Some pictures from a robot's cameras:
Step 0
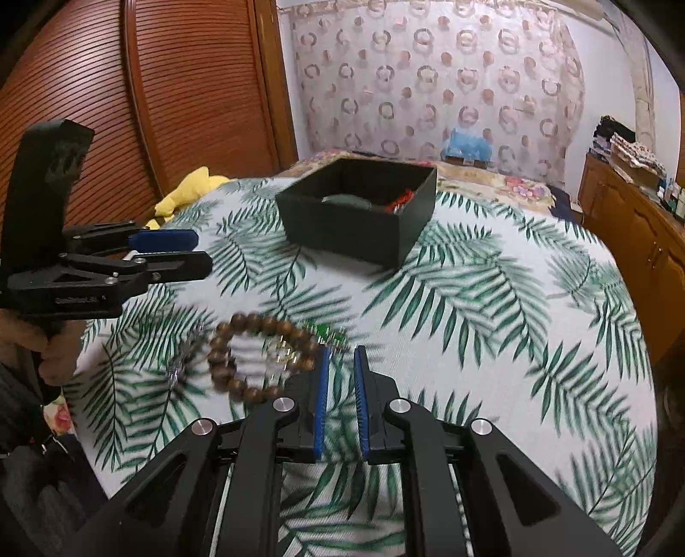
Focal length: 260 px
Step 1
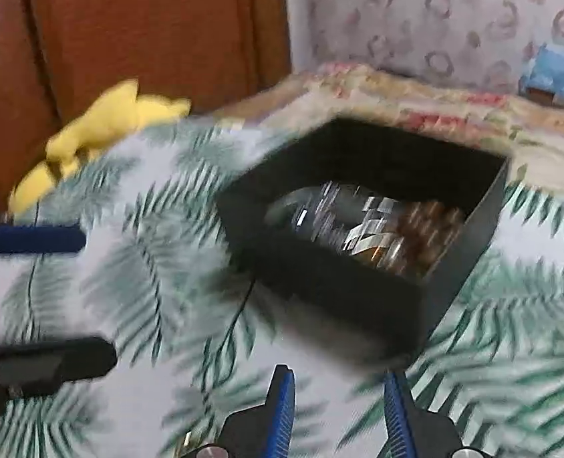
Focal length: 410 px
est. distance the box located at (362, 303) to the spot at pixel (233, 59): 1.310 m.
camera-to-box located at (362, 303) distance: 0.184 m.
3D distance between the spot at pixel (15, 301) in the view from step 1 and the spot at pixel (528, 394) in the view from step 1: 0.349 m.
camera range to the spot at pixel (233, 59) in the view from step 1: 1.322 m.
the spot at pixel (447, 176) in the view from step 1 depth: 0.254 m.
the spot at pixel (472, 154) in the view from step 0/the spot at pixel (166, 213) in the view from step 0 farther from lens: The spot at pixel (472, 154) in the view from step 0.
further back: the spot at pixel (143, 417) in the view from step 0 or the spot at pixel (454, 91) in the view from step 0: The spot at pixel (454, 91) in the view from step 0.
